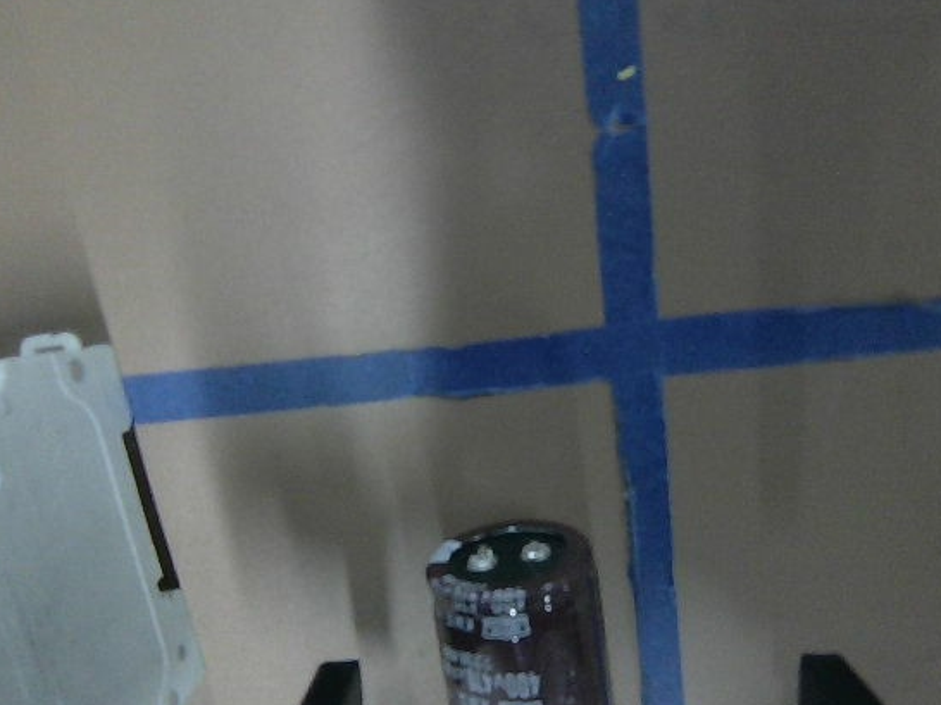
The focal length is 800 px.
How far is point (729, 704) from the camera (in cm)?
16.8
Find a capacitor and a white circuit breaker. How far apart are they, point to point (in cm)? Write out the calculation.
Capacitor: pixel (524, 673), depth ~ 13.7 cm
White circuit breaker: pixel (52, 569), depth ~ 13.0 cm
Difference in the image plane ~ 7.9 cm
Depth difference = 13.7 - 13.0 = 0.7 cm
Straight-line distance = sqrt(difference in the image plane**2 + depth difference**2) = sqrt(7.9**2 + 0.7**2) = 7.9 cm
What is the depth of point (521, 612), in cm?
13.5
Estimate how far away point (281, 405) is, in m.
0.156
